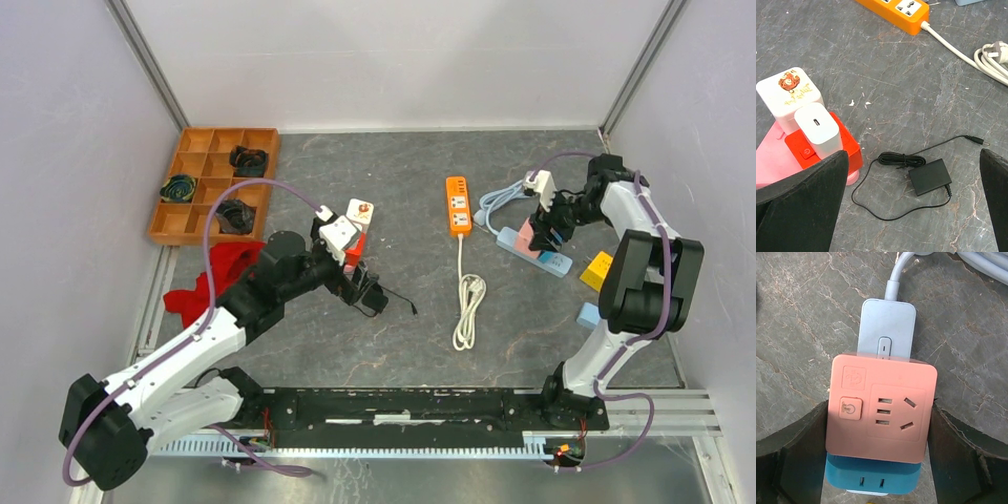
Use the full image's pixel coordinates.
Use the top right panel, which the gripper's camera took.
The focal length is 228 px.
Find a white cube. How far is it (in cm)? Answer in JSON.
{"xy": [789, 94], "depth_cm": 26.0}
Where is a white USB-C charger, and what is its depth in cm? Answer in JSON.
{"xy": [817, 123], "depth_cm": 20.5}
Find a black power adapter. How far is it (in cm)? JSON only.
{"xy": [930, 176], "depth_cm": 29.3}
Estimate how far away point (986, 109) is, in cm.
35.1
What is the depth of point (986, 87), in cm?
36.4
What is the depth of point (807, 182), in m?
0.09
